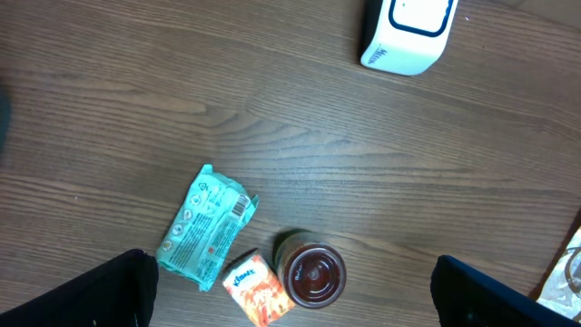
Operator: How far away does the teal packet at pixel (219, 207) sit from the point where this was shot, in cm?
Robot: 33.5
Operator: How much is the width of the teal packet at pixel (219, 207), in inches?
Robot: 2.7
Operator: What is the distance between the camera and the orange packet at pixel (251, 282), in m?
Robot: 0.328
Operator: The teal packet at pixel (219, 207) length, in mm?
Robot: 115
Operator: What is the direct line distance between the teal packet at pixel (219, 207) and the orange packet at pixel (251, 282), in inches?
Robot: 3.6
